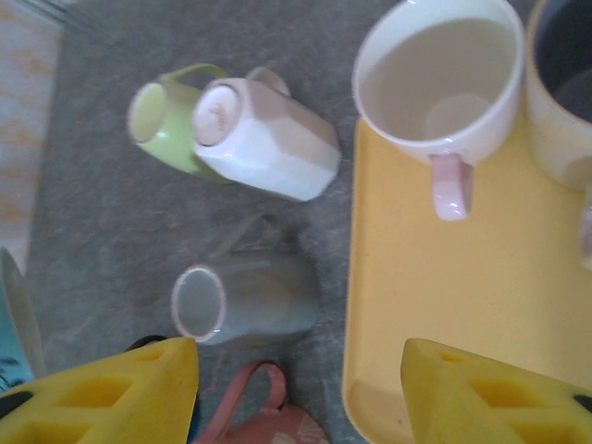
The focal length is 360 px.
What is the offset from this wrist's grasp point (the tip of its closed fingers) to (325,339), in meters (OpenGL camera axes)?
(0.021, -0.067, -0.211)

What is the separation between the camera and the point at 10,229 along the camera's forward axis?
0.669 meters

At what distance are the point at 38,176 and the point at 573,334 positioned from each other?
849 millimetres

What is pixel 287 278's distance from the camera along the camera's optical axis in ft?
0.947

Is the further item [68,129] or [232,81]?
[68,129]

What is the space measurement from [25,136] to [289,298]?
0.690m

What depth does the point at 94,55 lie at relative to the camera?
602mm

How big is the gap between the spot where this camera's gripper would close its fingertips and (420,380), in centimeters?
3.0

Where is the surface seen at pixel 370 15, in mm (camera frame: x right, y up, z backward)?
(64, 183, -323)

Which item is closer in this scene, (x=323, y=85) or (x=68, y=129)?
(x=323, y=85)

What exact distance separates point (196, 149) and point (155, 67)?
1.031 ft

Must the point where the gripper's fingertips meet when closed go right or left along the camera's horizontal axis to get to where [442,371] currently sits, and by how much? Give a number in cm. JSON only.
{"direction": "right", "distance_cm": 2.8}

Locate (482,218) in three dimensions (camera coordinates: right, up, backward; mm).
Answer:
(126, 0, -249)

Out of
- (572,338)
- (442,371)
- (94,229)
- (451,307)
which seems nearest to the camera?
(442,371)

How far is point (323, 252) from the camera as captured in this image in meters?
0.317

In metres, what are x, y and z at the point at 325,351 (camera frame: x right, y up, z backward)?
(0.021, -0.111, -0.303)

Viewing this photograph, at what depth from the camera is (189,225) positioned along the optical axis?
0.416 meters

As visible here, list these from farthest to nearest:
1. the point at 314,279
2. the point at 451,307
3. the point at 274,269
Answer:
1. the point at 314,279
2. the point at 274,269
3. the point at 451,307

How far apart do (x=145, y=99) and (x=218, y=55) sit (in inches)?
5.88

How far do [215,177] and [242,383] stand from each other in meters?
0.196

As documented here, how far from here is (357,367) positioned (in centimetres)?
28.0

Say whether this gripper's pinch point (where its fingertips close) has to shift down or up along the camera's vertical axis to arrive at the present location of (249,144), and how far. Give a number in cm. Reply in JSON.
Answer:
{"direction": "up", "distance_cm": 8.5}

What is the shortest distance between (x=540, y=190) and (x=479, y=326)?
0.098 m

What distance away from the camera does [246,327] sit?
9.76 inches

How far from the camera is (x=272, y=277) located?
0.277m

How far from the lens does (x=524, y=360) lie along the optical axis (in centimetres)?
22.4

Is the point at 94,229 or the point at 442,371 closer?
the point at 442,371
